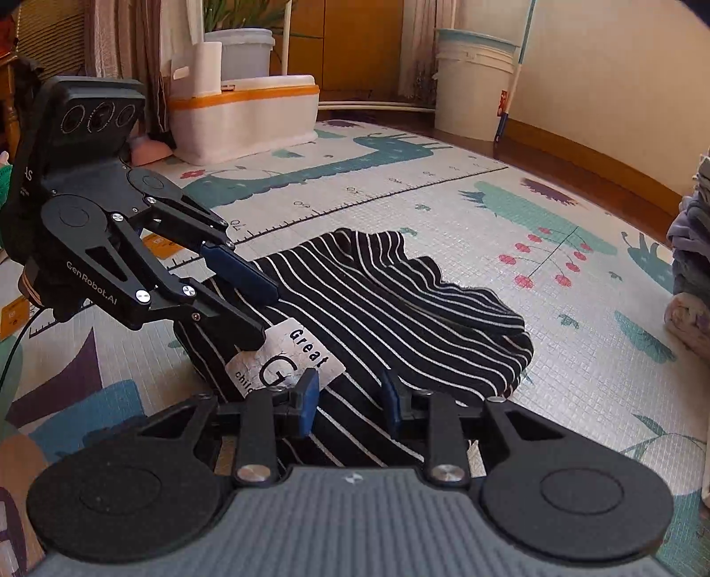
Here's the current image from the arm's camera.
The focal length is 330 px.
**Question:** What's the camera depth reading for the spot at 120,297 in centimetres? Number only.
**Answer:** 12.0

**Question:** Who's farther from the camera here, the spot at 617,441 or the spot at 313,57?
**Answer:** spot at 313,57

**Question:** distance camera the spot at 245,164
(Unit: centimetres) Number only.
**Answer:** 64.7

